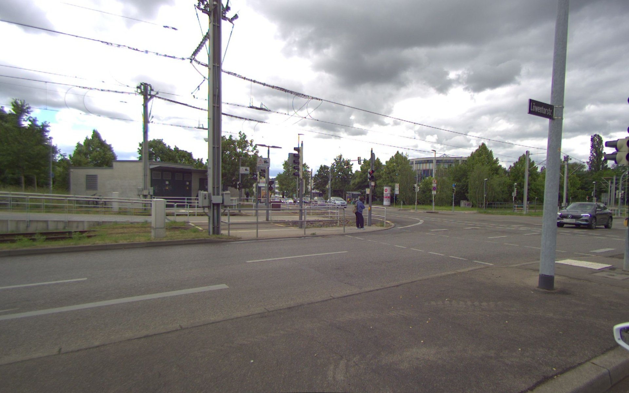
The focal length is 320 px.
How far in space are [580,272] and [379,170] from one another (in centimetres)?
7108

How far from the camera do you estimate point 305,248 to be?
898 cm

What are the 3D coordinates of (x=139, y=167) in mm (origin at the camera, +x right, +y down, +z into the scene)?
(-14784, -2514, 26863)

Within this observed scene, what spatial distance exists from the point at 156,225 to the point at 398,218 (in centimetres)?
1540

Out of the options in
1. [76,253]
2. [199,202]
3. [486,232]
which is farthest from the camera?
[486,232]

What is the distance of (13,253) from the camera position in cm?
754

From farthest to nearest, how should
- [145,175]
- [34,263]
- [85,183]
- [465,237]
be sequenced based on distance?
[85,183]
[145,175]
[465,237]
[34,263]

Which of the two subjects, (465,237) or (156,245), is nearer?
(156,245)

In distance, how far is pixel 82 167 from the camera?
28.5m

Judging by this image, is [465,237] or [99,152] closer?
[465,237]

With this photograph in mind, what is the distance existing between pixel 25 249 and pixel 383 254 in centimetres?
866

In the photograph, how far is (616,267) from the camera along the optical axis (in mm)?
7083

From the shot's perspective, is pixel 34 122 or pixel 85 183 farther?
pixel 85 183

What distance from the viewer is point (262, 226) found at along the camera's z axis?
14.5 metres

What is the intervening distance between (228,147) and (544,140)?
94.5 feet

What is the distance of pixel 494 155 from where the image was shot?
65598mm

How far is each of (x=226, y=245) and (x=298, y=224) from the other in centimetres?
628

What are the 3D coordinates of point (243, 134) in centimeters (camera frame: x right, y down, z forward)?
(-754, -642, 3328)

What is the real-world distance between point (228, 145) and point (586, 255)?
93.3 feet

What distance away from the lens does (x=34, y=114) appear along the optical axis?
2556 centimetres

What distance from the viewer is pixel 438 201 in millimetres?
55914

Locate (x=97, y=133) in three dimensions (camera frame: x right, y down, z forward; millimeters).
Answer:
(-28273, -8095, 41562)

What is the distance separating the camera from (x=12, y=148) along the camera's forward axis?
77.1 ft
